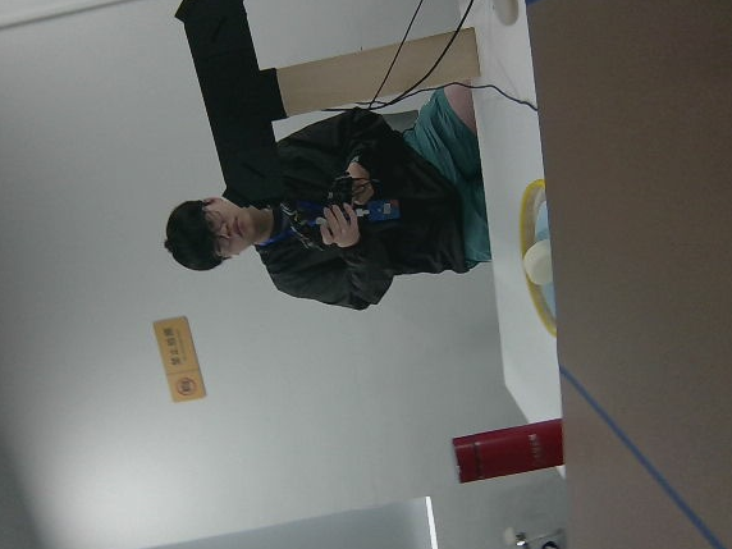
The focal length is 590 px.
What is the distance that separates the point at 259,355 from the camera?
2636 millimetres

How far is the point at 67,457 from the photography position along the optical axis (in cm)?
270.1

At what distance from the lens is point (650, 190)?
42.9 centimetres

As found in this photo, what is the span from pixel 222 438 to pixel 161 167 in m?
1.239

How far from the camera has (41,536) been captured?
279.0 centimetres

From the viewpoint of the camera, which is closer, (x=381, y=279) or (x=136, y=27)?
(x=381, y=279)

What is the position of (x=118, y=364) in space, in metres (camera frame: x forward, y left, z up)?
(2.607, 1.092, -0.396)

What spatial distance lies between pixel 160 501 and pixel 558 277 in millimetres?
2644

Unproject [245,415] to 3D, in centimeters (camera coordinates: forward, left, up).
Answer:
(269.6, 55.2, -64.2)

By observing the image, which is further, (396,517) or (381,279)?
(396,517)

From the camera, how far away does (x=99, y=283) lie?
2.520 meters

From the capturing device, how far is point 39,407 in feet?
8.656

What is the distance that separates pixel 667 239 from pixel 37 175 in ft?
8.344

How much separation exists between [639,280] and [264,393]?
2.368m

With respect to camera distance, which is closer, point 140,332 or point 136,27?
point 136,27

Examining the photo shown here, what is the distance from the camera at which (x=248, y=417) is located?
2.700 meters

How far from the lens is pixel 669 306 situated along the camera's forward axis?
433 millimetres

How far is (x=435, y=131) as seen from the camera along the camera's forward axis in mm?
1512

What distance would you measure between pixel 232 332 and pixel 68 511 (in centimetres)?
119.5

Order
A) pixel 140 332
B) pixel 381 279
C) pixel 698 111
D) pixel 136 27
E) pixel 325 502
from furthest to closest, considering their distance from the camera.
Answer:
1. pixel 325 502
2. pixel 140 332
3. pixel 136 27
4. pixel 381 279
5. pixel 698 111

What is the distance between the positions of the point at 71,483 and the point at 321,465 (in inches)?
45.92

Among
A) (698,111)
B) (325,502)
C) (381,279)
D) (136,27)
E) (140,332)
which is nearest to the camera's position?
(698,111)

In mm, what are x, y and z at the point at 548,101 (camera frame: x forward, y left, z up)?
(585, -178, 169)
